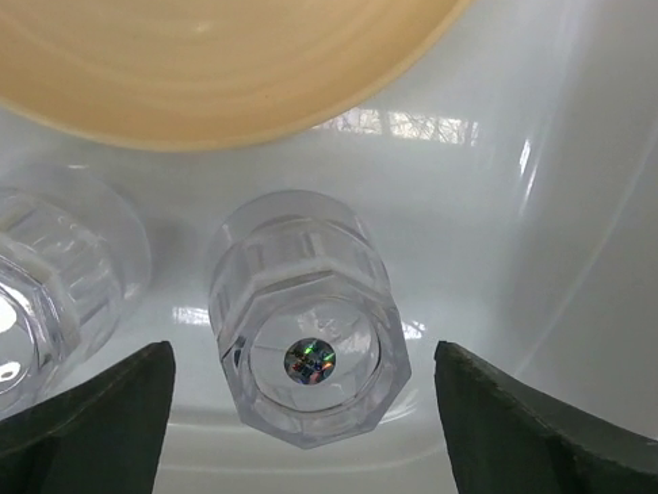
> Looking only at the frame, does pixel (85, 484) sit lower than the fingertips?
yes
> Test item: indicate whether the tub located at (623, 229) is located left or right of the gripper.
right
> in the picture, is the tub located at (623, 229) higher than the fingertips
yes
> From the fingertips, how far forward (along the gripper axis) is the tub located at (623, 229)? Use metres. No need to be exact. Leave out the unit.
0.04
